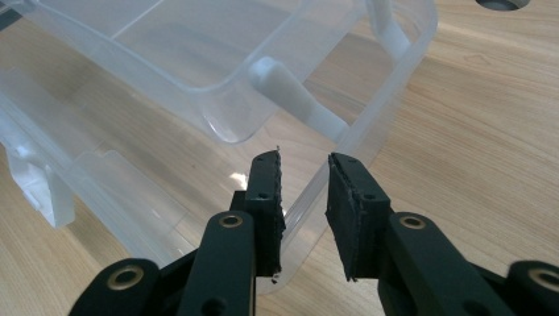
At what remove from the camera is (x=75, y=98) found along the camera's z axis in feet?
1.015

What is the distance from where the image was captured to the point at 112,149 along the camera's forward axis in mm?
264

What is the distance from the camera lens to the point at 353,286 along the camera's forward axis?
0.585 ft

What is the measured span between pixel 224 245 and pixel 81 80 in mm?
353

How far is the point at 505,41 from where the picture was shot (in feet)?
0.857

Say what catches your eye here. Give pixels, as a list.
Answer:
- white hinge link (297,92)

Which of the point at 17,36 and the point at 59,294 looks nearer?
the point at 59,294

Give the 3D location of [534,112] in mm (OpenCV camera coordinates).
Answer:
(198, -35, 220)

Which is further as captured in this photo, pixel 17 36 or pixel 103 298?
pixel 17 36

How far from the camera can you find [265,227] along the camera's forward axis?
0.251 ft

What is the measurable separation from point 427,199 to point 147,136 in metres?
0.241

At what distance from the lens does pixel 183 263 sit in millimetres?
66

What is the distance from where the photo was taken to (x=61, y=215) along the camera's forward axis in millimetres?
171

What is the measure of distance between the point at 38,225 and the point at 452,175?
327 mm

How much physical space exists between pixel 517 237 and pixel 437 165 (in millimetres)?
64

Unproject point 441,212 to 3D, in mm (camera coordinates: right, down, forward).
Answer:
(110, 37, 193)

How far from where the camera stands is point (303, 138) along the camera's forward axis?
238 millimetres

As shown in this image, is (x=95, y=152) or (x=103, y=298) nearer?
(x=103, y=298)
